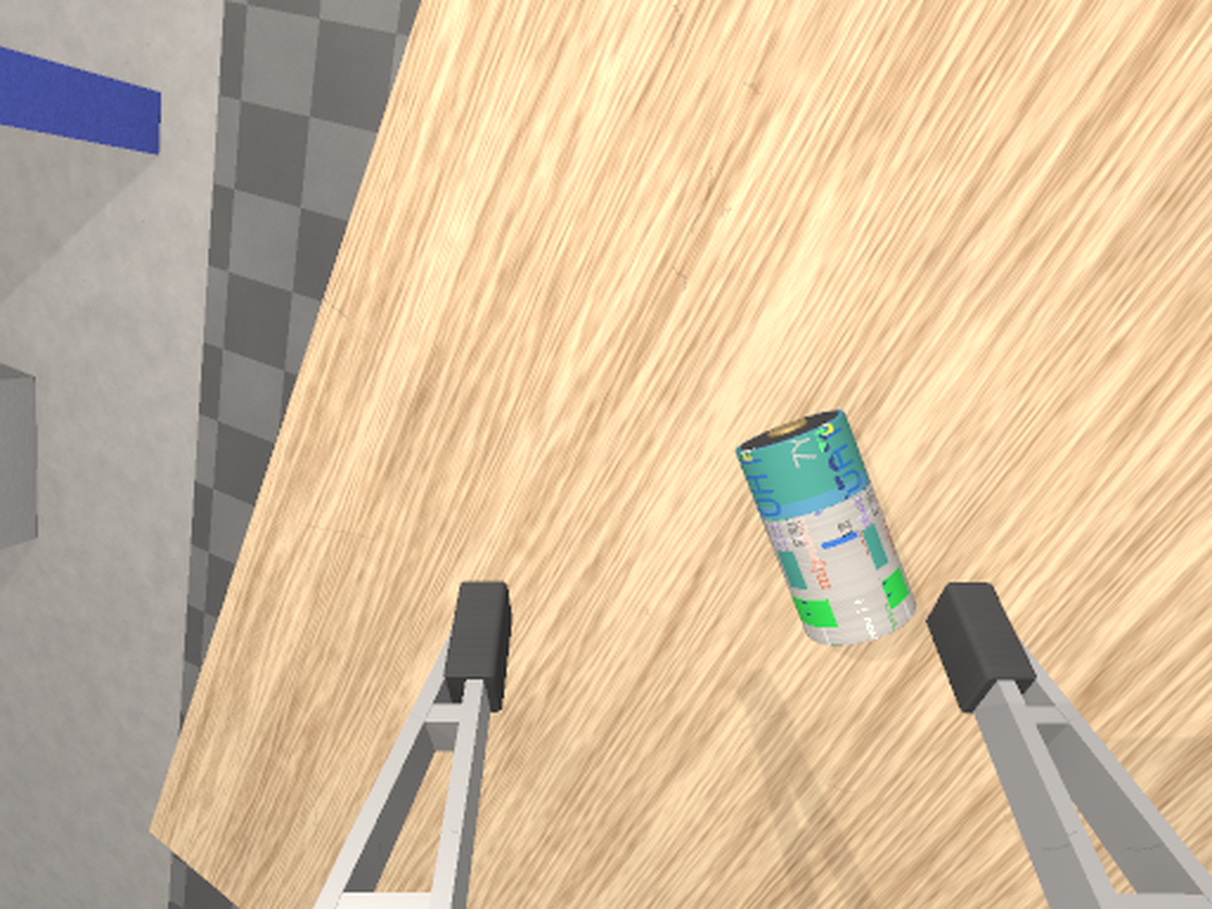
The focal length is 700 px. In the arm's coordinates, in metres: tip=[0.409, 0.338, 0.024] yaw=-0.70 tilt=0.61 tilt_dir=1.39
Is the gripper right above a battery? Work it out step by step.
Battery: at (827, 529)
Going straight down, the gripper lands at: (767, 493)
Gap right in the picture ≈ 0.016 m
Gap up in the picture ≈ -0.007 m
Picture right, in the arm's axes = (cos(yaw), sin(yaw)) = (cos(-0.70), sin(-0.70)) = (0.765, -0.644)
Picture up, in the arm's axes = (-sin(yaw), cos(yaw)) = (0.644, 0.765)
Move = gap right × picture right + gap up × picture up = 0.016 × (0.765, -0.644) + (-0.007) × (0.644, 0.765) = (0.008, -0.016) m
New position = tip + move = (0.409, 0.338) + (0.008, -0.016) = (0.417, 0.322) m
Distance to move = √(0.008² + (-0.016)²) = 0.018 m
Lined up (within 0.02 m)? 0.018 < 0.02, so yes
